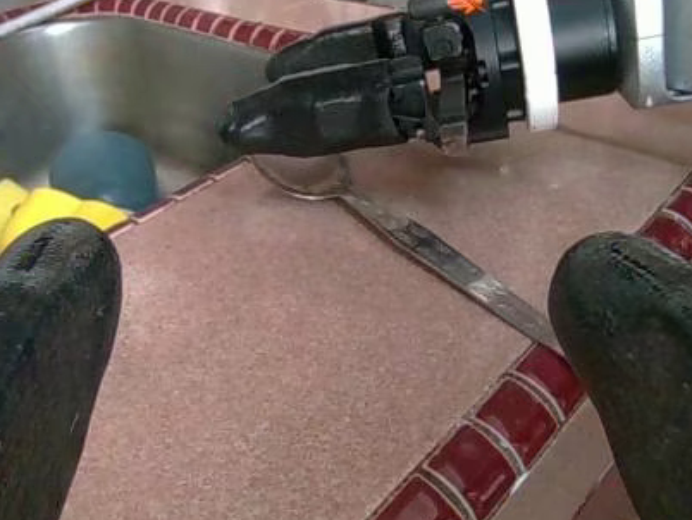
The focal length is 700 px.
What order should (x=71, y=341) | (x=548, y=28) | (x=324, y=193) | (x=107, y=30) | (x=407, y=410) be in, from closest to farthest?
(x=71, y=341), (x=407, y=410), (x=548, y=28), (x=324, y=193), (x=107, y=30)

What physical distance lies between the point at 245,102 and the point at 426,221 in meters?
0.078

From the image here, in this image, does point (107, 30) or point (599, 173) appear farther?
point (107, 30)

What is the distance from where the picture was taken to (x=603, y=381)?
0.092 metres

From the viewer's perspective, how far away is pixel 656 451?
83 millimetres

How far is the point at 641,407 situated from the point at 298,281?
149 millimetres

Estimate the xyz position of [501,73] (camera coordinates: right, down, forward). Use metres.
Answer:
(0.054, -0.065, 0.242)

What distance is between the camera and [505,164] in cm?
27.6

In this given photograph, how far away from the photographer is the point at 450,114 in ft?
0.782

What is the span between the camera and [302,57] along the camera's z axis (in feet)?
0.888

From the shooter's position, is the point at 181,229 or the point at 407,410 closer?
the point at 407,410

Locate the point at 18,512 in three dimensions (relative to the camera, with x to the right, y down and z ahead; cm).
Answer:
(-3.2, 2.5, 6.7)

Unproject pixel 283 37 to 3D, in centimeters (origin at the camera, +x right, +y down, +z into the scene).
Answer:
(-4.0, -14.1, 42.6)

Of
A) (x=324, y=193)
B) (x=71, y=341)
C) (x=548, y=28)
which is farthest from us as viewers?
(x=324, y=193)

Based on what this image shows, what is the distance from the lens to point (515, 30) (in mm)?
238

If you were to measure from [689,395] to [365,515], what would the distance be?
98mm

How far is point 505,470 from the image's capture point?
174 mm

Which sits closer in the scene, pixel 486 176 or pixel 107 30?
pixel 486 176

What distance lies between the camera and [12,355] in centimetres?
6.6

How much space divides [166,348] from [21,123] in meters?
0.405

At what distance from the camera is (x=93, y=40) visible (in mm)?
524

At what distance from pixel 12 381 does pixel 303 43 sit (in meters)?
0.229

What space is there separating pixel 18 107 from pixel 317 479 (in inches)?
18.27
